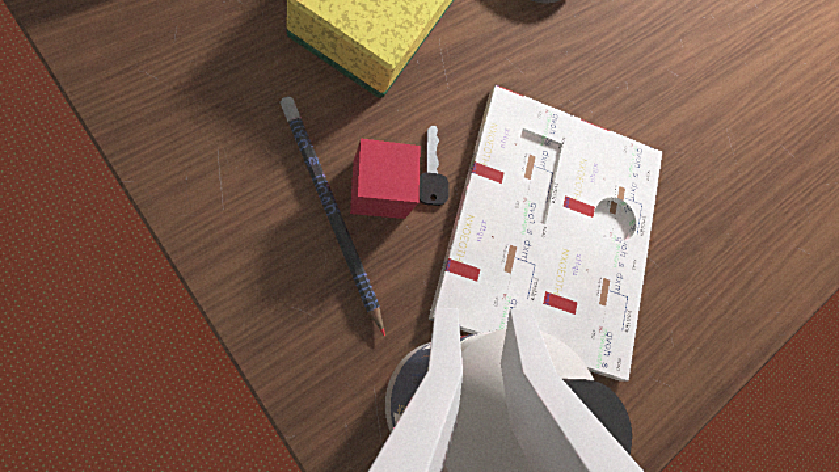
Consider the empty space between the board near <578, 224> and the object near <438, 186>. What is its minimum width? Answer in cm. 0.8
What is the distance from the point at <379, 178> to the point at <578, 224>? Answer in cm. 13.0
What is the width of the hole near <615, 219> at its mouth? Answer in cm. 3.0
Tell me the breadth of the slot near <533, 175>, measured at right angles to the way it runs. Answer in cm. 2.8
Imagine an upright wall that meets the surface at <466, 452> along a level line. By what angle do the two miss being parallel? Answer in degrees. 36
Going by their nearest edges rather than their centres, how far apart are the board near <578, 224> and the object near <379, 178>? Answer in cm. 2.9
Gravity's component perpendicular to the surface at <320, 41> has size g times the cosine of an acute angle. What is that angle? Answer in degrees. 90
